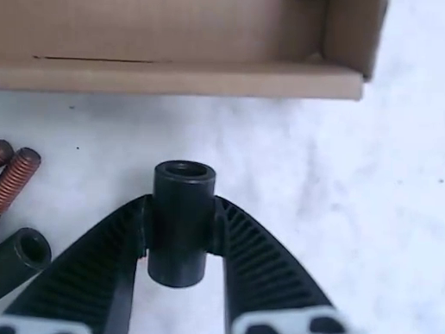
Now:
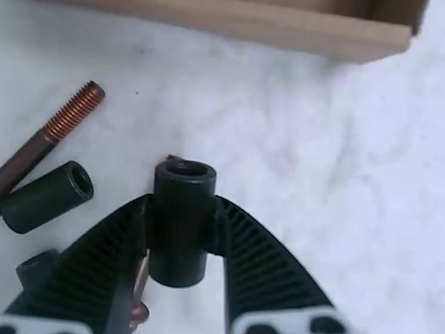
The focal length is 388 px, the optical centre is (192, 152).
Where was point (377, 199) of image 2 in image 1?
[349, 224]
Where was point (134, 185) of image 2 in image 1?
hidden
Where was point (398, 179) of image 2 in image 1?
[370, 201]
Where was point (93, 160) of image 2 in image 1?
[45, 224]
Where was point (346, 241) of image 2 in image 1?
[322, 268]
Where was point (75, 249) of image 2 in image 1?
on the gripper
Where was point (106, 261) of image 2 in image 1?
on the gripper
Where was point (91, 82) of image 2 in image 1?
[23, 146]
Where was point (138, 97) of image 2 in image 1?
[79, 153]
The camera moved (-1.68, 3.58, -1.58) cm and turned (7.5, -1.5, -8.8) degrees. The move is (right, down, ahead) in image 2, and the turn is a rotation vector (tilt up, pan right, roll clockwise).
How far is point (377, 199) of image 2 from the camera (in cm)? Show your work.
In image 1: (349, 224)
Lens distortion: small
Without the rotation = (349, 224) rotated by (-7.5, 1.5, 8.8) degrees = (350, 305)
Disparity in y = 305 - 199 = 106 px
Pixels from centre = 305 - 152 = 153 px
Depth = (focal length * move down - pixels from centre * move ahead) / disparity = (388 * 3.58 - 153 * (-1.58)) / 106 = (1389.04 - (-241.74)) / 106 = 1630.78 / 106 = 15.4 cm
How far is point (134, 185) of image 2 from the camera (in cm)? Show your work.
In image 1: hidden, so can't triangulate
Depth by eye: about 16.6 cm
